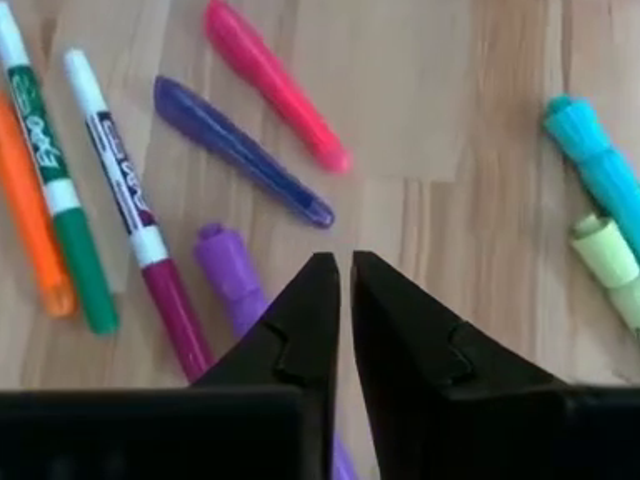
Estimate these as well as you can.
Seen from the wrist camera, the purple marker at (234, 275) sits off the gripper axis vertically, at 4 cm down.
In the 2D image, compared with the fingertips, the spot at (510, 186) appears higher.
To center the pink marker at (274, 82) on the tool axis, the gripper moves 2 cm to the left and 2 cm up.
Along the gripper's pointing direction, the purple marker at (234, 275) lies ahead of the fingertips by 8 cm.
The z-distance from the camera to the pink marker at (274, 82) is 22 cm.
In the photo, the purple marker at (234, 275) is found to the left of the gripper.
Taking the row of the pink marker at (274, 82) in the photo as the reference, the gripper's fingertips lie below it.
